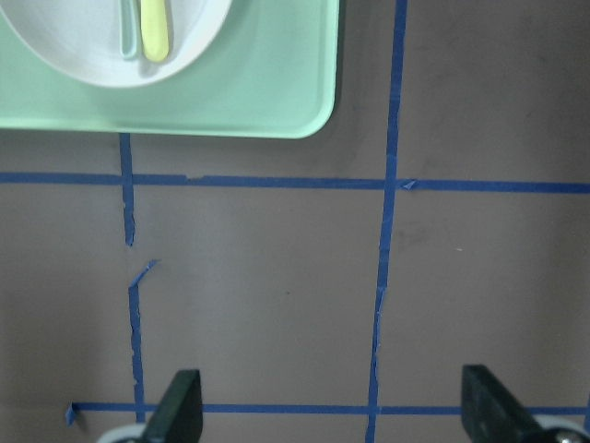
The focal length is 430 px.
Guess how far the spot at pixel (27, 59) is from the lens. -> 0.368 metres
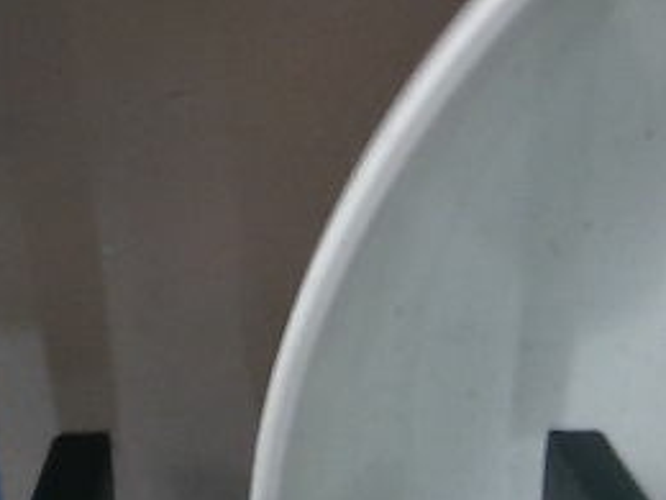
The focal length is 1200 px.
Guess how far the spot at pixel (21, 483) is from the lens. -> 0.159 metres
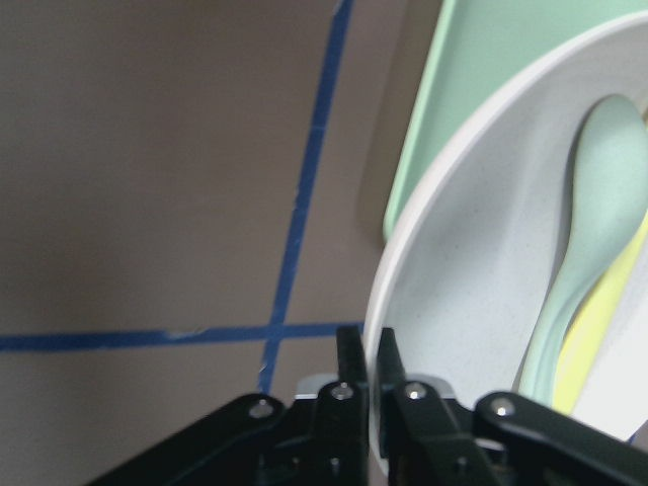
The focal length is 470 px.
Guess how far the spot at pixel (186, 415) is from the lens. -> 0.278 metres
